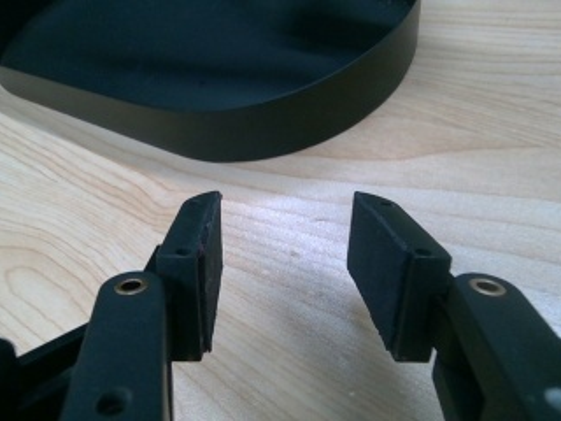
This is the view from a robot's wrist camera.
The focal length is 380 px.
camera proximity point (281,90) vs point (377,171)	Point (377,171).
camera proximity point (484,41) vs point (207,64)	Point (484,41).
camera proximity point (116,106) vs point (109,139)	Point (116,106).
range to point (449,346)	2.8 inches.
